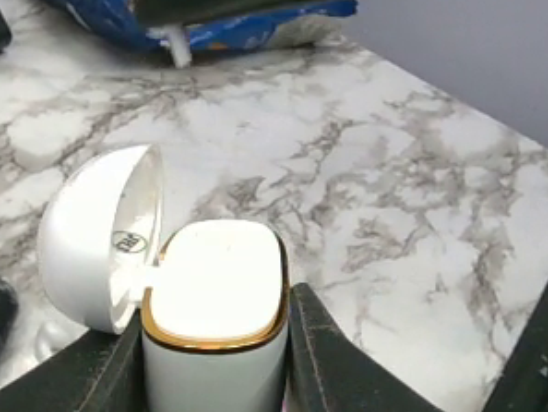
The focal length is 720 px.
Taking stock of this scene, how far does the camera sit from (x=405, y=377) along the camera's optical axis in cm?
41.9

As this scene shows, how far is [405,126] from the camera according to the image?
661 millimetres

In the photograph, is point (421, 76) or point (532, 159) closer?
point (532, 159)

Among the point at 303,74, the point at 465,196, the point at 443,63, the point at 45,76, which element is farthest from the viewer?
the point at 443,63

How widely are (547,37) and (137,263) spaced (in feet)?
2.257

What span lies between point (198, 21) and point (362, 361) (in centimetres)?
21.9

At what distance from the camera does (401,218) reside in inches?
21.36

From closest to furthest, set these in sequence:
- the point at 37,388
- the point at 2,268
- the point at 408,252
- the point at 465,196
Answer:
1. the point at 37,388
2. the point at 2,268
3. the point at 408,252
4. the point at 465,196

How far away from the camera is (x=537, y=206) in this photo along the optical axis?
2.031 ft

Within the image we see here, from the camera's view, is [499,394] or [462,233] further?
[462,233]

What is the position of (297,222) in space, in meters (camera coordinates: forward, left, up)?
(0.503, -0.016, -0.011)

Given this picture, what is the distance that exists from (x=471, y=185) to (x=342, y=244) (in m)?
0.174

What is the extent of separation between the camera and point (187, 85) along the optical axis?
60.2 cm

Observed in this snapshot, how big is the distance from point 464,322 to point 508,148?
0.891ft

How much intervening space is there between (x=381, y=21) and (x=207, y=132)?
13.10 inches

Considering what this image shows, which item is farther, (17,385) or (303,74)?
(303,74)

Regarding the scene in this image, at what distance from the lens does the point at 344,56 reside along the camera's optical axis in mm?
743

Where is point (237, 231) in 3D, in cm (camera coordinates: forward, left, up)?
(13.0, 0.7, -0.5)

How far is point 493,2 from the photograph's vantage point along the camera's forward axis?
2.405 ft

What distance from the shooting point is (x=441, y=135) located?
669 mm

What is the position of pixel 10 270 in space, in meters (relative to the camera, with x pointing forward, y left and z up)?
(0.390, 0.144, -0.035)

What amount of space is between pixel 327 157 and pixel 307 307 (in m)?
0.459

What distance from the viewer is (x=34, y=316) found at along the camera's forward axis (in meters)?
0.372
